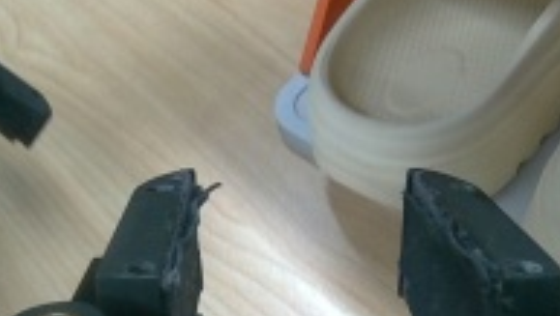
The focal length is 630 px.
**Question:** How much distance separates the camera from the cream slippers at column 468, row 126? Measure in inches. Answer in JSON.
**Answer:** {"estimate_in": 8.5}

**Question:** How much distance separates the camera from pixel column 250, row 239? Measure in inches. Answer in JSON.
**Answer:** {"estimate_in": 10.8}

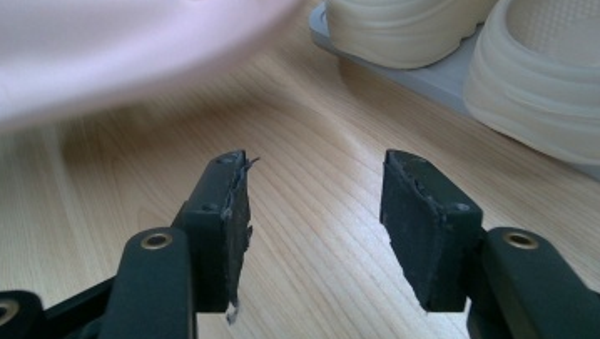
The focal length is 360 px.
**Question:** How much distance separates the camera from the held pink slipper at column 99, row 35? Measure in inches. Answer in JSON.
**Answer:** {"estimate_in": 7.3}

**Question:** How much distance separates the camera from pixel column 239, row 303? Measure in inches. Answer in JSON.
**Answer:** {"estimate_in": 7.3}

